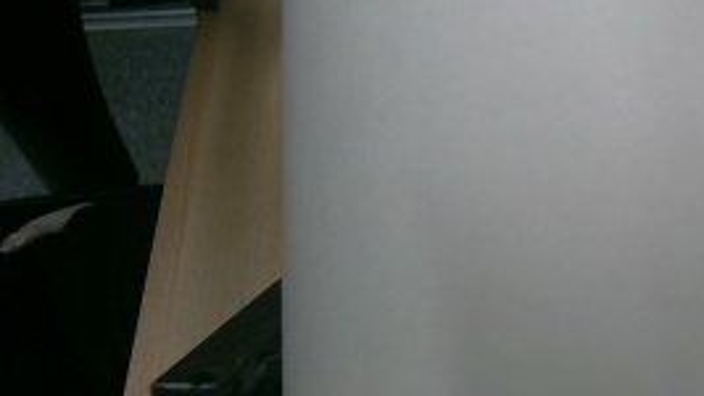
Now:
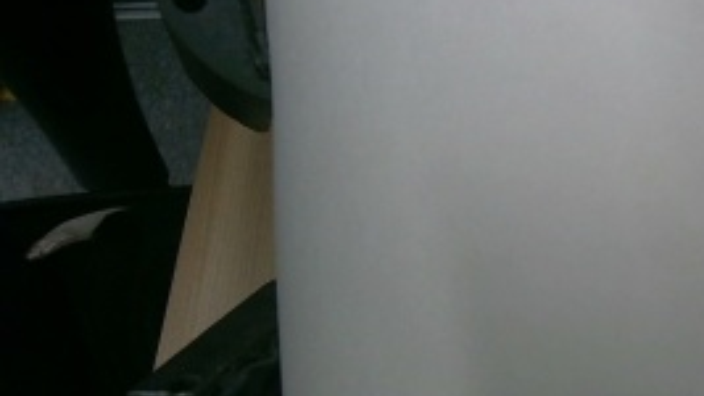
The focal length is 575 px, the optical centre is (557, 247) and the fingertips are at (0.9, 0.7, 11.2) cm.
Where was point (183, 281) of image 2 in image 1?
[156, 278]
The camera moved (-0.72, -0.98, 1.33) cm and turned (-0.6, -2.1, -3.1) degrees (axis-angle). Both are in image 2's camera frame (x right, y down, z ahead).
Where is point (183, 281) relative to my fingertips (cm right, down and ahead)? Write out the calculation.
Same point in image 1: (156, 278)
Lens distortion: small
With the camera's turn undone = (156, 278) rotated by (0.6, 2.1, 3.1) degrees = (186, 251)
Shift in y = 251 - 281 = -30 px
Pixels from centre = 251 - 247 = 4 px
Depth = (focal length * move down - pixels from centre * move ahead) / shift = (575 * (-0.98) - 4 * 1.33) / (-30) = (-563.5 - 5.32) / (-30) = -568.82 / (-30) = 19.0 cm
Right of the camera = (x - centre x) * depth / focal length = (183 - 557) * 19.0 / 575 = -12.4 cm
Down from the camera = (y - centre y) * depth / focal length = (281 - 247) * 19.0 / 575 = 1.1 cm
From the fingertips = (right, down, depth) - fingertips = (-12.4, 1.1, 19.0) - (0.9, 0.7, 11.2) = (-13.3, 0.4, 7.8) cm
Is that point where the fingertips would close? no
